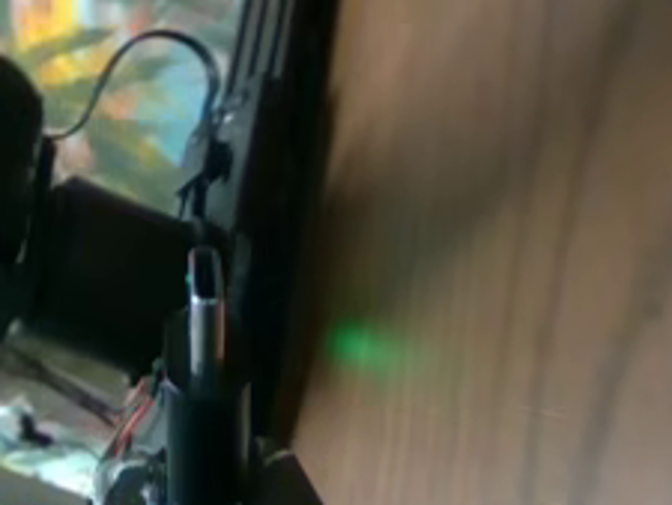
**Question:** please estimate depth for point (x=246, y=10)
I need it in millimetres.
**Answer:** Its depth is about 477 mm.

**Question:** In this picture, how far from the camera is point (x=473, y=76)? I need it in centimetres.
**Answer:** About 31.1 cm.

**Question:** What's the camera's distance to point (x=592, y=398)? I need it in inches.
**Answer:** About 8.8 in.

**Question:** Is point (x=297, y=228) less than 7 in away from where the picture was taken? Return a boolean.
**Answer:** False

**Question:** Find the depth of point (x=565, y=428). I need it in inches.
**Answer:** About 8.9 in.

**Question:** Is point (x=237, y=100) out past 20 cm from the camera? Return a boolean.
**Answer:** True

